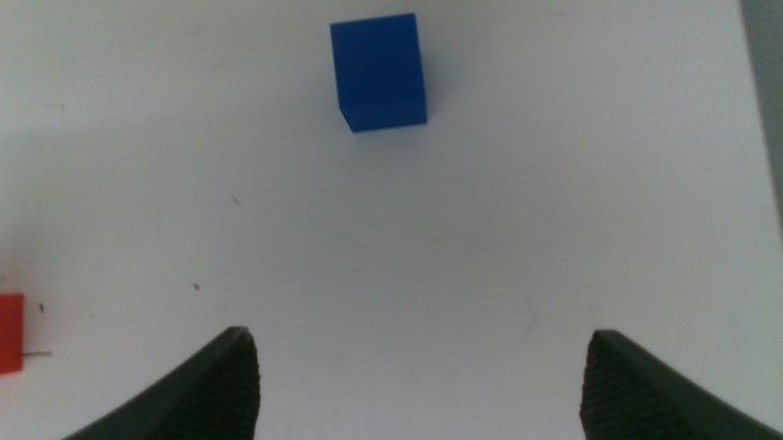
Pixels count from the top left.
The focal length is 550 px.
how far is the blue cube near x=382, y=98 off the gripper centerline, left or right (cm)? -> left: 1.2
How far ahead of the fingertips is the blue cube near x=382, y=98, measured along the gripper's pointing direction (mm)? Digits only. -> 214
